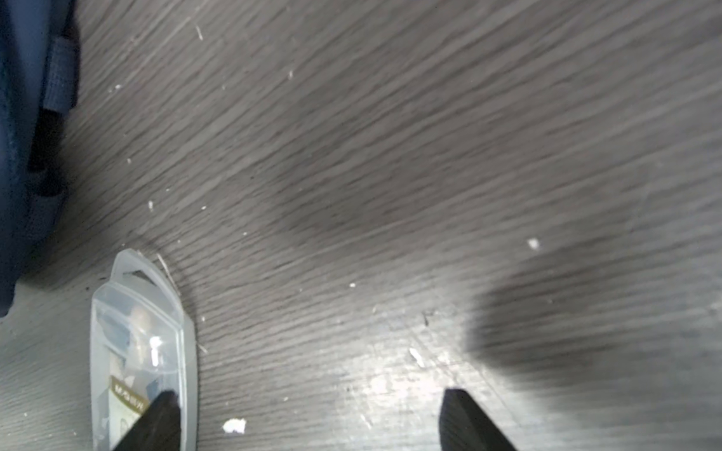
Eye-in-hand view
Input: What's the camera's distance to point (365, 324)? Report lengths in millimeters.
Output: 126
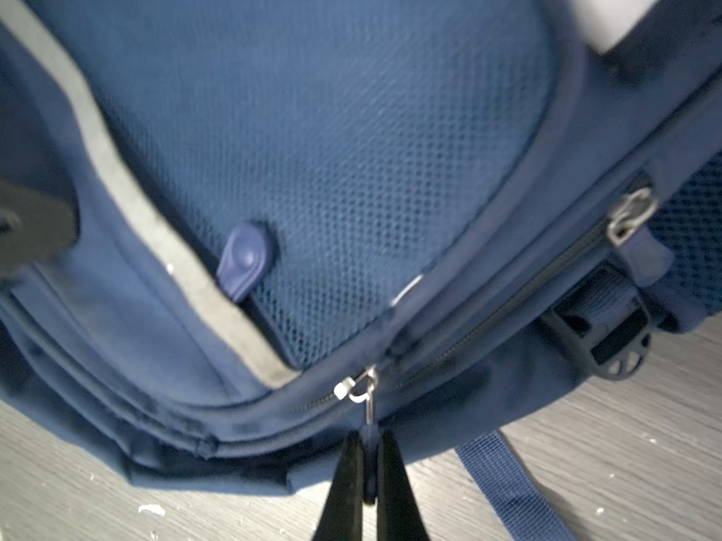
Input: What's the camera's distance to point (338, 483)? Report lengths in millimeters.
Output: 68
